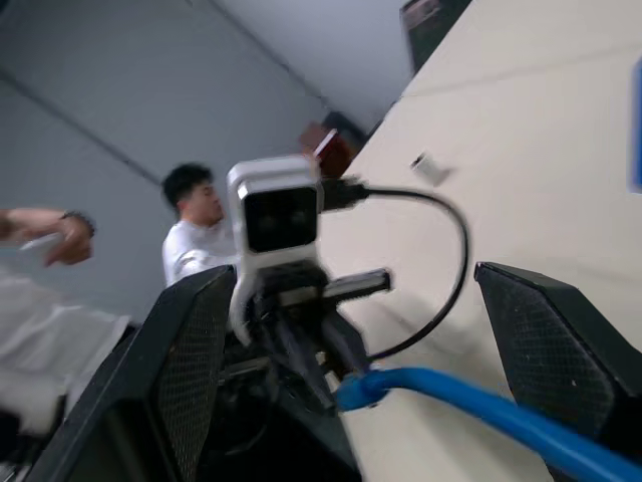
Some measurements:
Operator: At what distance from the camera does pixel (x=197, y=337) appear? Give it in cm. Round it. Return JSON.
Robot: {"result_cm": 7}
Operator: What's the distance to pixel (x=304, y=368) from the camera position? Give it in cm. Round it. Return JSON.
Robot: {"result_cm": 17}
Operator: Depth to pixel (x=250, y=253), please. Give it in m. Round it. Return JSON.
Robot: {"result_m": 0.21}
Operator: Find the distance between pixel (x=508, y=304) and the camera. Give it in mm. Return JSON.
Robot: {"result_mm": 87}
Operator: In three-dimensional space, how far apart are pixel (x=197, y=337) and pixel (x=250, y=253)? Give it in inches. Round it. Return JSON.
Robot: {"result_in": 5}
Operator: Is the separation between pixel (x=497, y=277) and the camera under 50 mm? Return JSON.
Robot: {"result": false}
